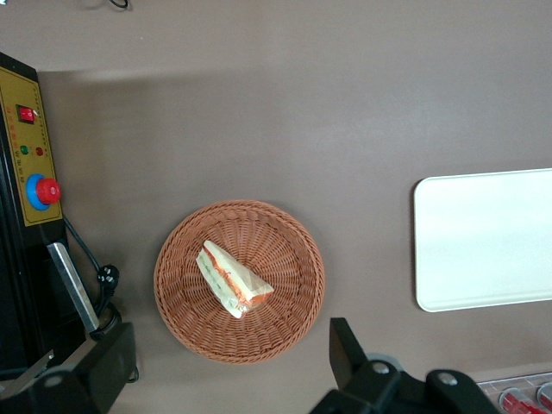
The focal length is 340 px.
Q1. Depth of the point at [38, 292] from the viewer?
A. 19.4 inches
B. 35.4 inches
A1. A

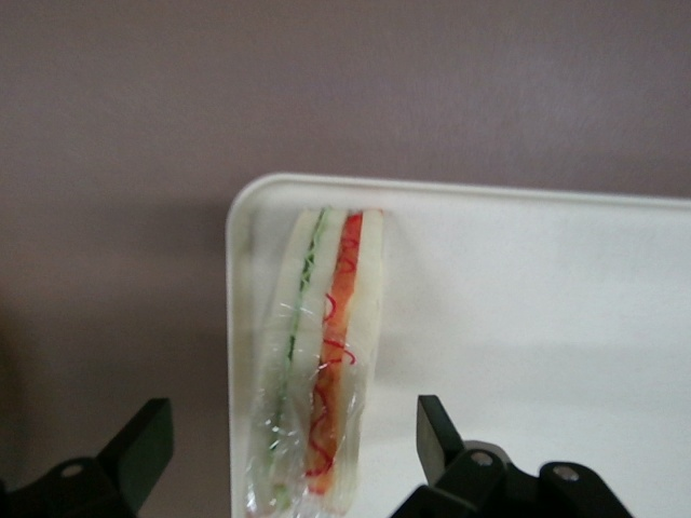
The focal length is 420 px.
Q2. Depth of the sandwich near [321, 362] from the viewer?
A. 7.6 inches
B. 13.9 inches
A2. A

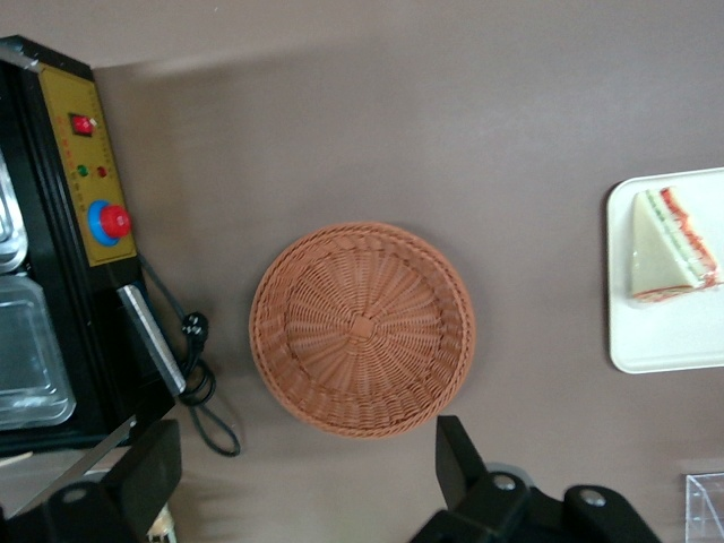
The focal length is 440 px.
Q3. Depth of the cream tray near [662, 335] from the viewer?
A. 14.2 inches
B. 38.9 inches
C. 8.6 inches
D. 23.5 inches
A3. D

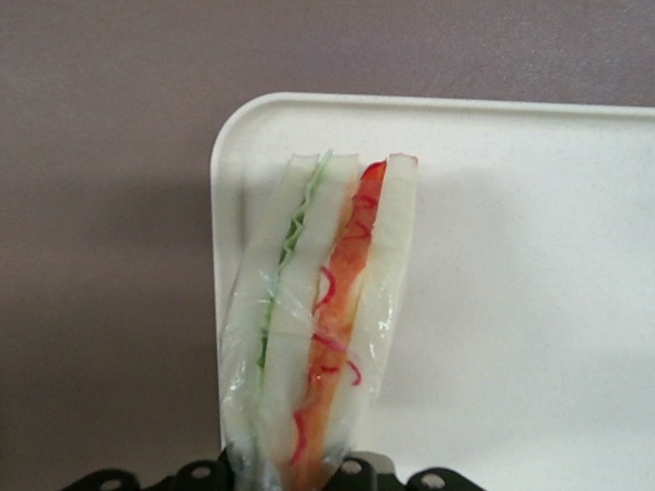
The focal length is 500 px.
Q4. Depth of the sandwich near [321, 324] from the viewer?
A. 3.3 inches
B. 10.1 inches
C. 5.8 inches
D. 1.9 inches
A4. C

